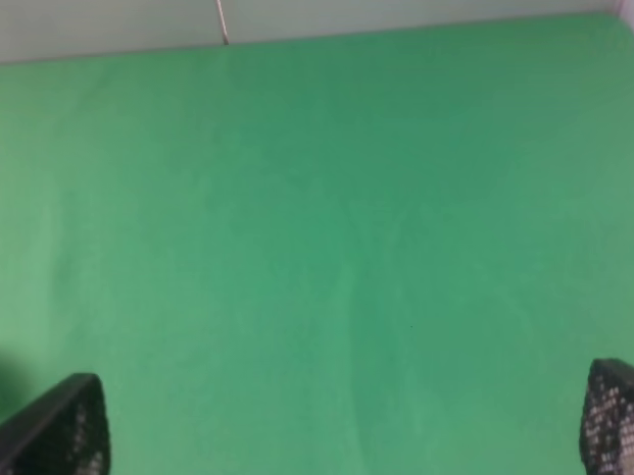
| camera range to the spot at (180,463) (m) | 0.362 |
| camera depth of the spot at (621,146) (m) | 0.527 |
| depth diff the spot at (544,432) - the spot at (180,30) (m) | -0.272 |
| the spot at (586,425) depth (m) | 0.115 |
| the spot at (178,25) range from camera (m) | 0.635 |
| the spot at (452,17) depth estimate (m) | 0.652 |
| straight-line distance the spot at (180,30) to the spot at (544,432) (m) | 0.504 |
